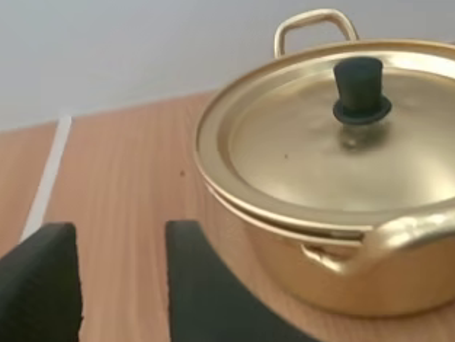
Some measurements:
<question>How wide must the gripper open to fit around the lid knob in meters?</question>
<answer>0.020</answer>
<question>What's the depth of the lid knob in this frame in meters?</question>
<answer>0.267</answer>
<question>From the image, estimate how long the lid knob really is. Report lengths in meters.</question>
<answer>0.031</answer>
